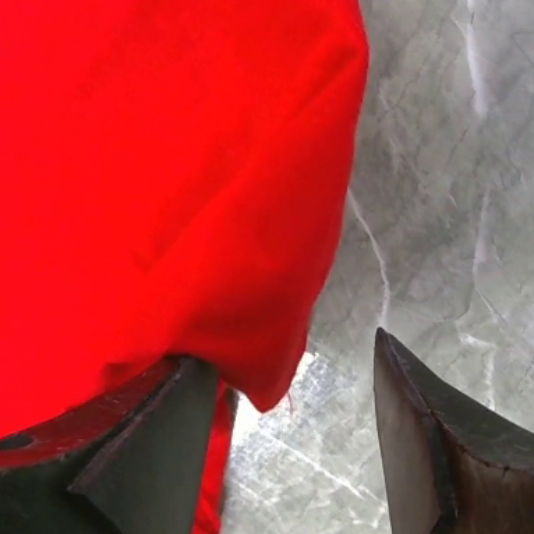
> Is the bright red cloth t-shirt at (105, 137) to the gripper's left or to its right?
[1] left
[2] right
1
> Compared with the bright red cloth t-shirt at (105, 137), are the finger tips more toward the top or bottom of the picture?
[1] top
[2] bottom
2
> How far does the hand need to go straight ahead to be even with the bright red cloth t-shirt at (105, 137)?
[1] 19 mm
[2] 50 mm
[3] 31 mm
2
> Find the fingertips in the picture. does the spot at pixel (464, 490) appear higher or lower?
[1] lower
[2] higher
1
